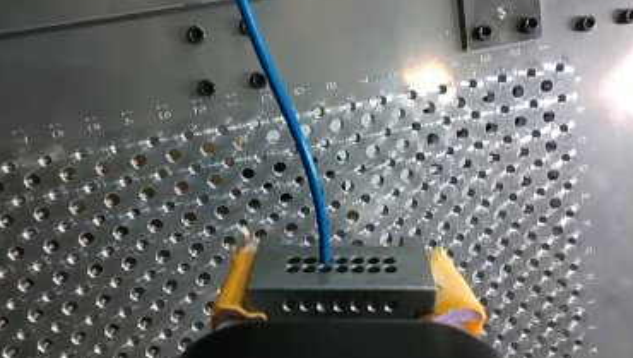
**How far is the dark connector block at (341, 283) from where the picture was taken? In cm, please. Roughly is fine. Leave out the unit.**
12

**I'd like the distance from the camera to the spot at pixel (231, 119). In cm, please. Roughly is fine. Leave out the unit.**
31

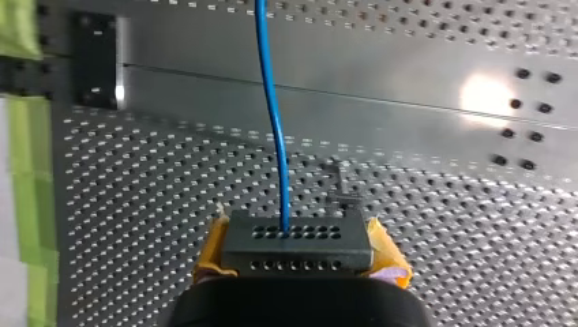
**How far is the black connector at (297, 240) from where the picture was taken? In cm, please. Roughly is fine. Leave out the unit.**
12

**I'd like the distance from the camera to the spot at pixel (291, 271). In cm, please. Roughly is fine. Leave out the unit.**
12

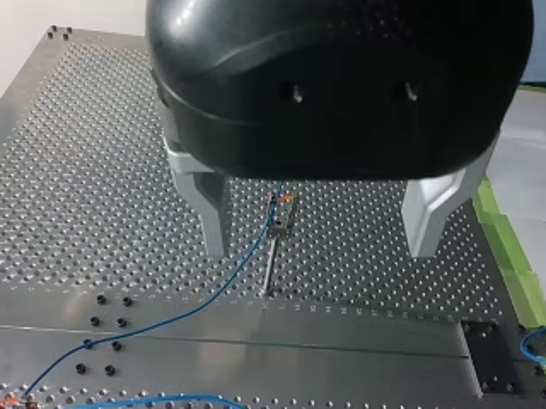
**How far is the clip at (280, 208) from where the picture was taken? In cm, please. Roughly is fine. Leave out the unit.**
56

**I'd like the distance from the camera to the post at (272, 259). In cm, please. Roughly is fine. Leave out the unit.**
62

